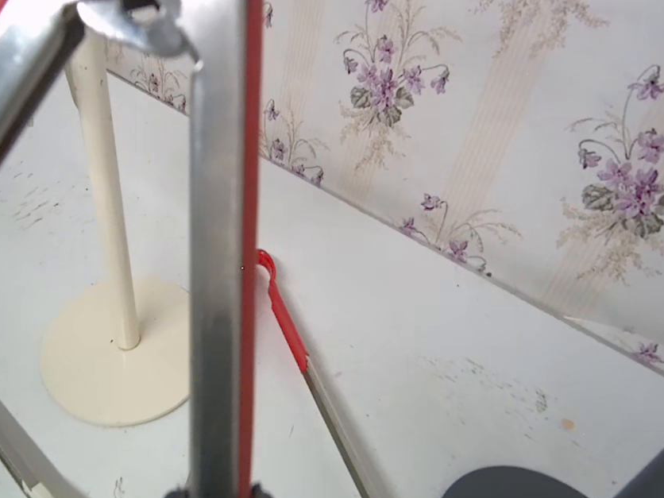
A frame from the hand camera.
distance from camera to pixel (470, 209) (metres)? 0.596m
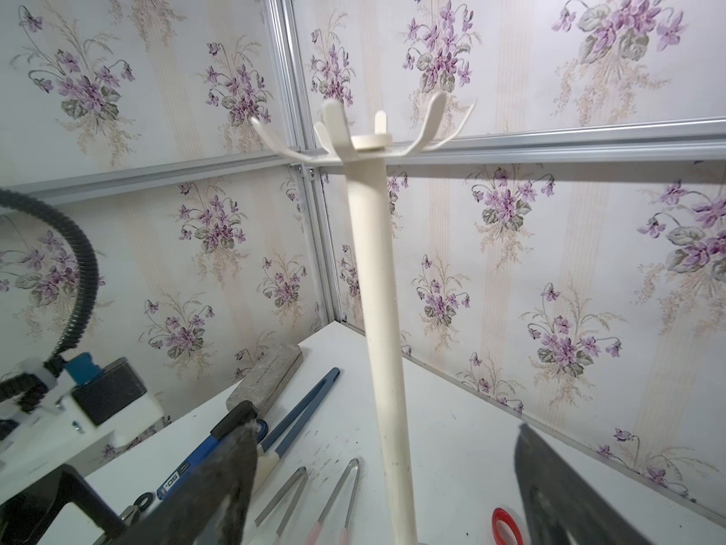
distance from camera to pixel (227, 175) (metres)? 0.599m
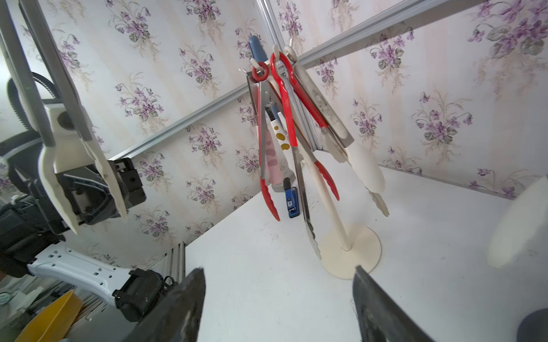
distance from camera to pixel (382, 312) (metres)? 0.066m
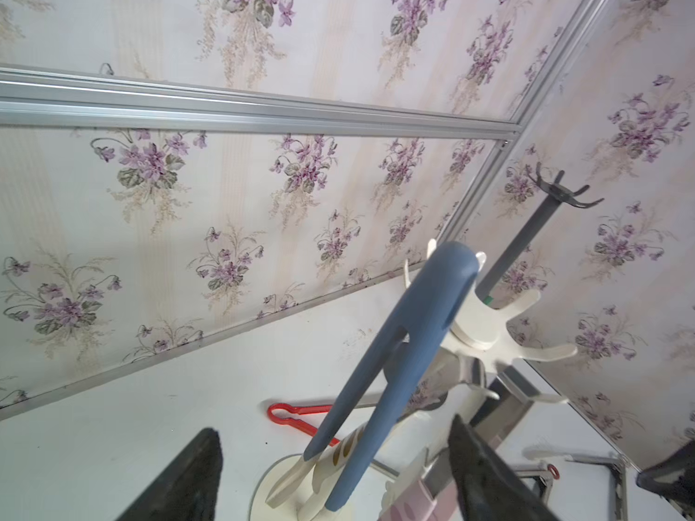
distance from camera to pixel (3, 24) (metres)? 0.223m
